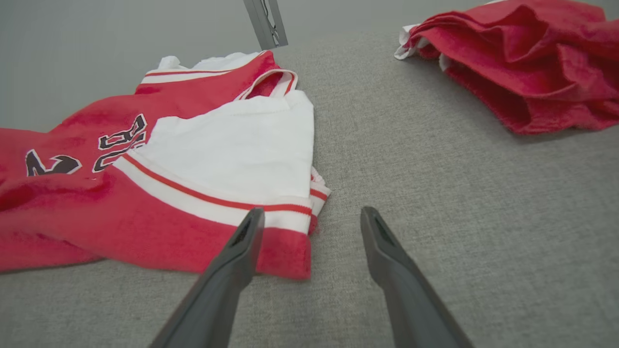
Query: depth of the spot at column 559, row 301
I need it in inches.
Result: 3.4
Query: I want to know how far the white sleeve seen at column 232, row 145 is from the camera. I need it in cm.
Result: 16.0
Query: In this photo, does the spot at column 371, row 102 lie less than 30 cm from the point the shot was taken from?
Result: yes
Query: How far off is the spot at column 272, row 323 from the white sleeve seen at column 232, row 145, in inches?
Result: 4.2
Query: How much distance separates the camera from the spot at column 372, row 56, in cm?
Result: 22.4
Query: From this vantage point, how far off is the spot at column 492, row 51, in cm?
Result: 13.0
